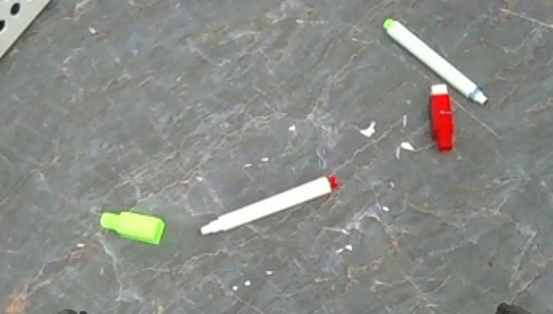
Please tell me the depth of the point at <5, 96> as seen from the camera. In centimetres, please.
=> I'd say 45.8 cm.
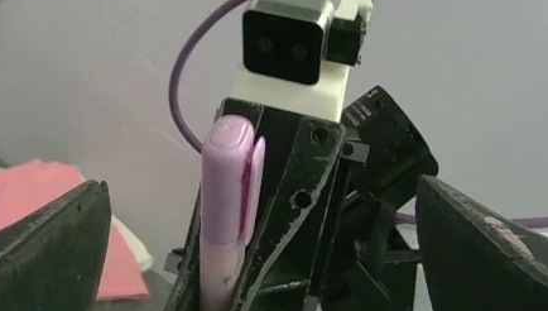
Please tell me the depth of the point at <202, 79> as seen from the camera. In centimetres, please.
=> I'd say 77.5 cm.
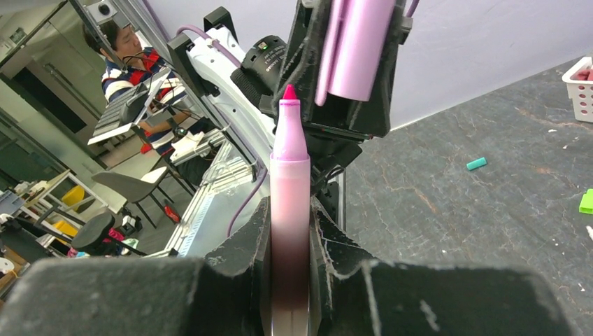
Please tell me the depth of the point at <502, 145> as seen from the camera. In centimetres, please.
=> I'd say 53.6 cm.
